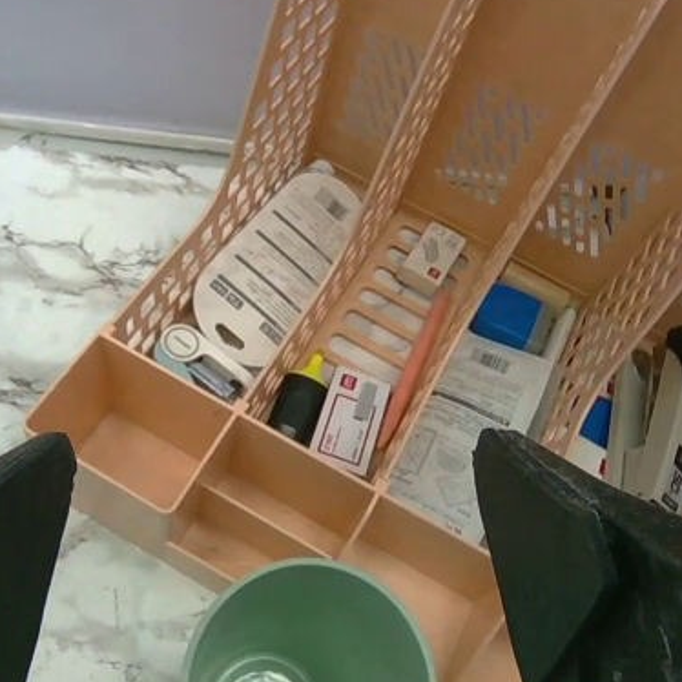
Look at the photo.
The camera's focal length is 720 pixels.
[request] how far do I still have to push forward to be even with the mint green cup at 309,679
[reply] 2.0 cm
